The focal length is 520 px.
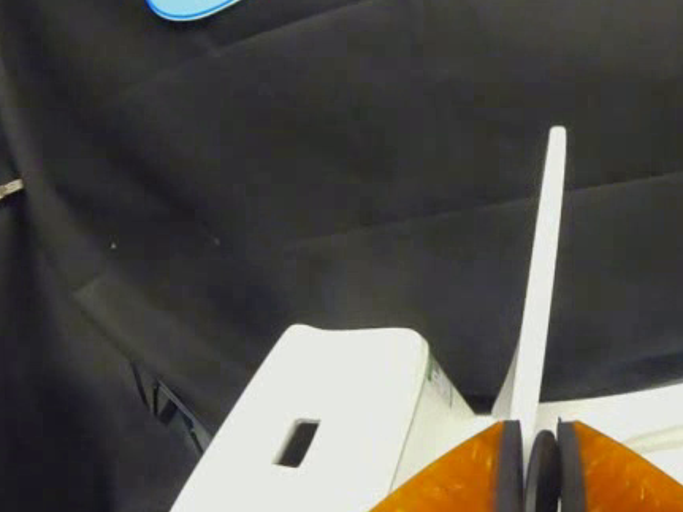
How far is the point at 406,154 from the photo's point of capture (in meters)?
0.766

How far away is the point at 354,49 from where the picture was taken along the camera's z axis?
0.706 m

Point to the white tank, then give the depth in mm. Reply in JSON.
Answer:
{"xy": [303, 435], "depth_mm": 469}

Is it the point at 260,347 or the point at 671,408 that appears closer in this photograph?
the point at 671,408

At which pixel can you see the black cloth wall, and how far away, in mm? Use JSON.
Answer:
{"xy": [461, 86], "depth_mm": 683}

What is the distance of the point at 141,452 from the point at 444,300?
0.889 metres

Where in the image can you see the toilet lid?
(544, 260)

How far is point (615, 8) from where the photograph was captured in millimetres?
551

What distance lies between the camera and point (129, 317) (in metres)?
1.075

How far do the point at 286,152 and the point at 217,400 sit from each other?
71.6cm

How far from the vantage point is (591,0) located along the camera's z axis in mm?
557

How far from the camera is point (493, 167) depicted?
73.2 centimetres

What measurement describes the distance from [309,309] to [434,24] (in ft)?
2.019

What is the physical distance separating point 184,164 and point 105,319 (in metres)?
0.442

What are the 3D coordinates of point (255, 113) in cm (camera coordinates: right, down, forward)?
(-15.0, -25.1, 80.6)

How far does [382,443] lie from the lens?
0.426 metres

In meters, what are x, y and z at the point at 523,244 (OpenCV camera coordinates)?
(0.288, -0.019, 0.788)

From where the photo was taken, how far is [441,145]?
0.740m

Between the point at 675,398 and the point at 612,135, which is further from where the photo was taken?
the point at 612,135

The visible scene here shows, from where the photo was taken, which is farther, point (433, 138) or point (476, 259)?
point (476, 259)
